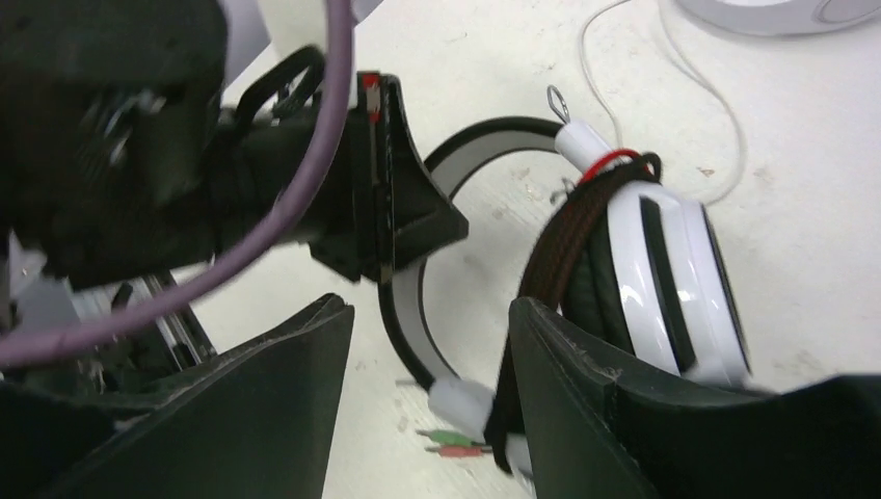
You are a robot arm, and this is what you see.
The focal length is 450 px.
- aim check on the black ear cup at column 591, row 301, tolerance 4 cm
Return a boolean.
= False
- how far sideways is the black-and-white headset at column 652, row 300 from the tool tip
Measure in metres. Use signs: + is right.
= 0.075
